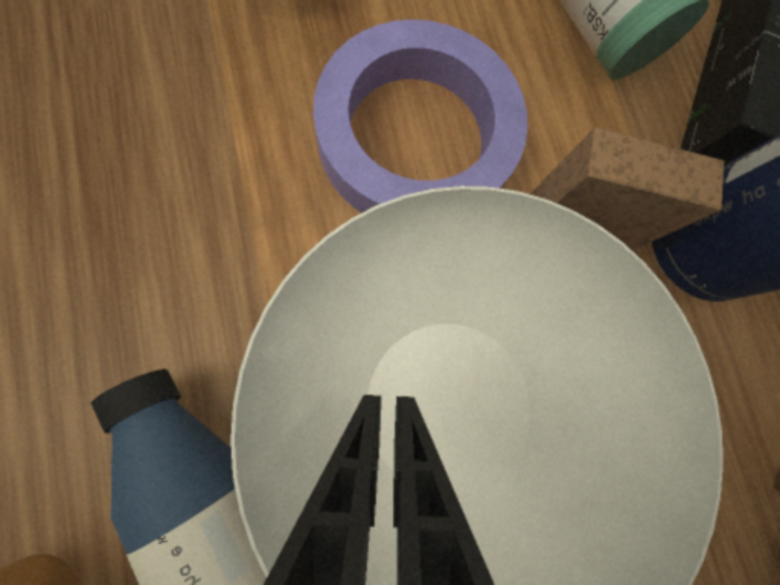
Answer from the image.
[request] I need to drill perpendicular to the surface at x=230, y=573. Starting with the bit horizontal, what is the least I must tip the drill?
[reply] Around 59 degrees
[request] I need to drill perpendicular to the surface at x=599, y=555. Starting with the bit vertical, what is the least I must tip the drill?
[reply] Around 54 degrees
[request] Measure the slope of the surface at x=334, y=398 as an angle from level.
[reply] Around 38 degrees
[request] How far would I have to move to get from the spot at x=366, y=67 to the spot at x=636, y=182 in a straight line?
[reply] Around 14cm
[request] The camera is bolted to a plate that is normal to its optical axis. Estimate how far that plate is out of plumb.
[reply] Around 78 degrees
